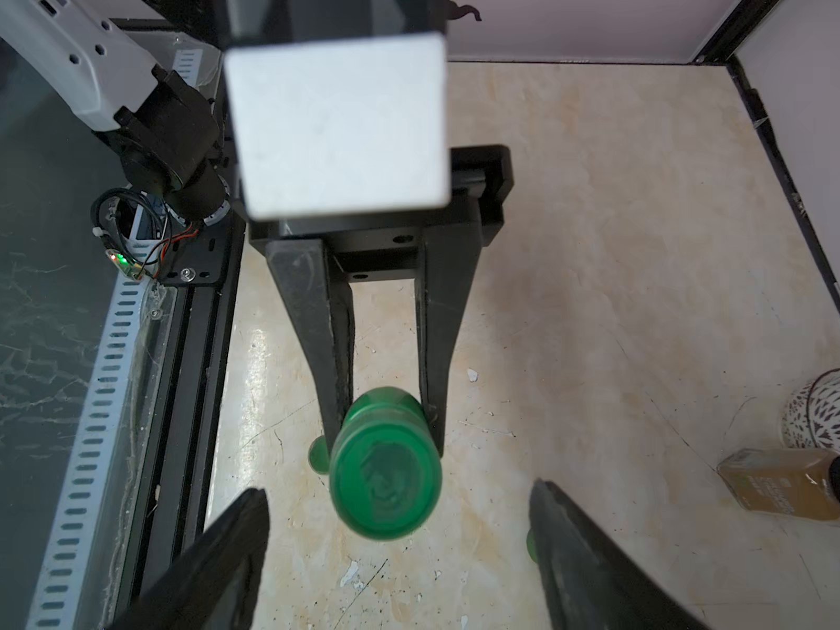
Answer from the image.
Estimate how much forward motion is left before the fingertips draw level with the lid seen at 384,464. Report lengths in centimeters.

0.9 cm

